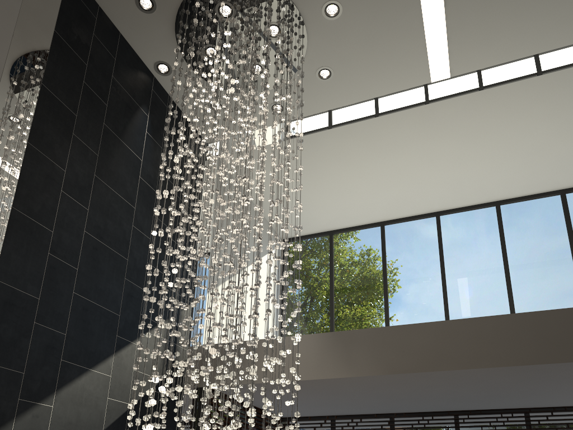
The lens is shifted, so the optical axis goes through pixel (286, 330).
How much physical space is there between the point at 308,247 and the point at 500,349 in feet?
14.7

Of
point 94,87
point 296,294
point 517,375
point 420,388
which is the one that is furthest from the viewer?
point 296,294

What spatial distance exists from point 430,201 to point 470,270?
1.22 meters

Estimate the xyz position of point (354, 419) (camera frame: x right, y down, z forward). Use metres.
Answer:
(0.98, 1.28, 6.99)

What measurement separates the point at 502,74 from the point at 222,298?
13.2ft

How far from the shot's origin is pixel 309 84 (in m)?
5.31

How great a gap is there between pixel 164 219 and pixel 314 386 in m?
2.42

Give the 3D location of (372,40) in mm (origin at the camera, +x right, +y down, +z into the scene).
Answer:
(851, -2874, 4779)

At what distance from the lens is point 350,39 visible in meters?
4.77

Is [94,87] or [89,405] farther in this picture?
[94,87]

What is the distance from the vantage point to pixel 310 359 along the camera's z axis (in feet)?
16.6

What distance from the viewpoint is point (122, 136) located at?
4.62 m

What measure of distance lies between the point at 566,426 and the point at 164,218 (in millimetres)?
5453

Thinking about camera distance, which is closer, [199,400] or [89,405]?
[89,405]

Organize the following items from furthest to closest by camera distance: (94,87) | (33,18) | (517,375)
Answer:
(517,375)
(94,87)
(33,18)

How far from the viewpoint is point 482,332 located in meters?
4.52

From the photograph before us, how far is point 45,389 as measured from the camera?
11.5ft

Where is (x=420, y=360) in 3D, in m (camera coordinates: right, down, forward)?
(1.29, 0.28, 4.65)

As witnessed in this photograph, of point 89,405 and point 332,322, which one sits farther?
point 332,322

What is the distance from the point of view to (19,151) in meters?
3.50

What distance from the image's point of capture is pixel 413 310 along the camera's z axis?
725 centimetres

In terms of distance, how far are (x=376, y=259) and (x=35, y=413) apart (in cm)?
566

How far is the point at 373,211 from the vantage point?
7612mm
